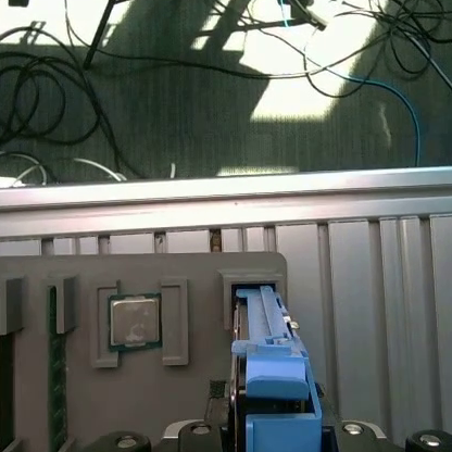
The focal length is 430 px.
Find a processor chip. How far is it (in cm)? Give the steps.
Pixel: (135, 321)
Opposite edges: (110, 321), (159, 321)
Span in the image = 159 - 110 = 49 px
True span ≈ 3.3 cm
Distance from the camera = focal length · true span / span in the image = 430 · 3.3 / 49 = 29.0 cm
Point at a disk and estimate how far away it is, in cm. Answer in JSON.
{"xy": [274, 384], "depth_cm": 12.0}
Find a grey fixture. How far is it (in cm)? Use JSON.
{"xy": [29, 281], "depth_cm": 29.3}
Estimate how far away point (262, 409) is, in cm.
12.1
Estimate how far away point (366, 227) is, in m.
0.325
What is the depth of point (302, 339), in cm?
31.8
